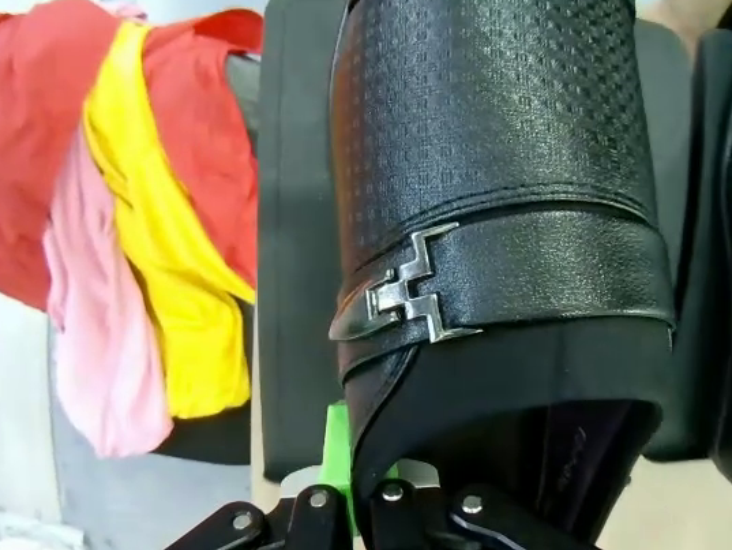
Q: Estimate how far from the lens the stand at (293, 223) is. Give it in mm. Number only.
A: 226
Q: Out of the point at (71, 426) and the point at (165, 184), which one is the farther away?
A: point at (71, 426)
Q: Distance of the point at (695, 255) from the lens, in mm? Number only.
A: 221
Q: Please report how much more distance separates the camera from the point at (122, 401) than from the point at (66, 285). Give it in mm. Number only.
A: 101
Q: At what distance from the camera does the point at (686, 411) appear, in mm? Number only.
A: 239
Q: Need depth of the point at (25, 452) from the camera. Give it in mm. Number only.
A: 1247
